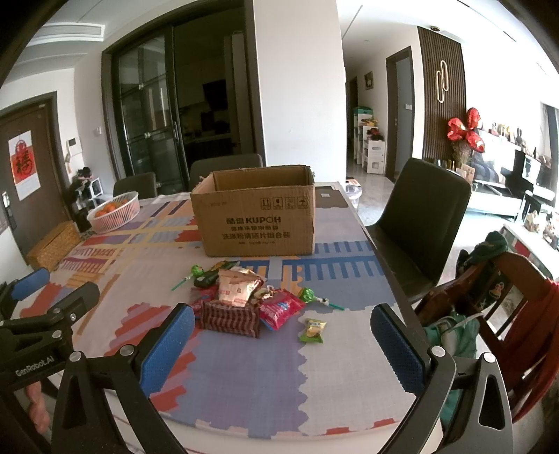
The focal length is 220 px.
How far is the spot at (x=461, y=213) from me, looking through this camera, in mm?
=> 487 millimeters
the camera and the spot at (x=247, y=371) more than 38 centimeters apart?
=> No
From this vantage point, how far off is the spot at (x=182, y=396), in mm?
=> 198 millimeters
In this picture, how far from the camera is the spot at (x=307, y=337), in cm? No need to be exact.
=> 27 centimeters
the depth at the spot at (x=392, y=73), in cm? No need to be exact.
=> 229 centimeters
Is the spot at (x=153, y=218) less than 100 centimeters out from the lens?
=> Yes
